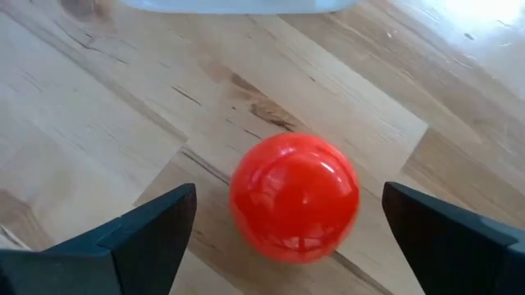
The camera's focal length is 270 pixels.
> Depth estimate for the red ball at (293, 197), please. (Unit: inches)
3.8
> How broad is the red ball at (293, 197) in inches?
2.0
